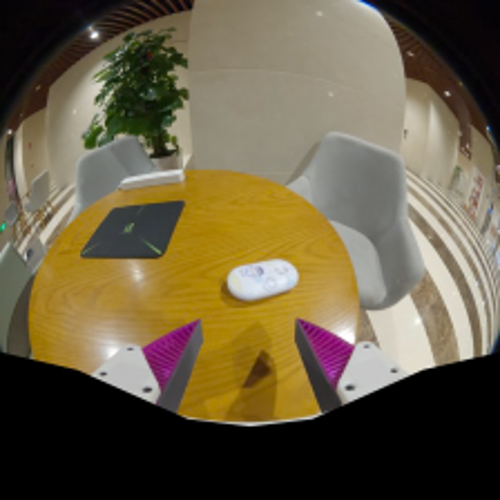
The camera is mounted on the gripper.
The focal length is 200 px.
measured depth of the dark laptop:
387 mm
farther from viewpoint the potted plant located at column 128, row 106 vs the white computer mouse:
the potted plant
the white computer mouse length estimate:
103 mm
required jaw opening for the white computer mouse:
49 mm
